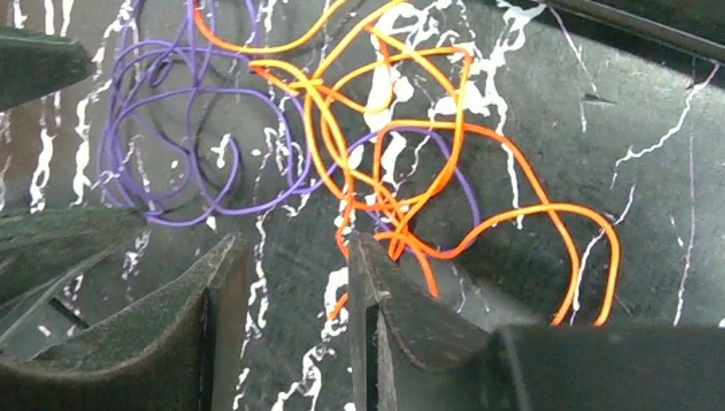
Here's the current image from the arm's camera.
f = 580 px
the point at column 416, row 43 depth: 8.3 inches
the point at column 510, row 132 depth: 7.8 inches
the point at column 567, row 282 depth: 7.8 inches
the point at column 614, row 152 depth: 7.3 inches
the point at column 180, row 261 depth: 11.1 inches
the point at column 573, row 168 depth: 7.5 inches
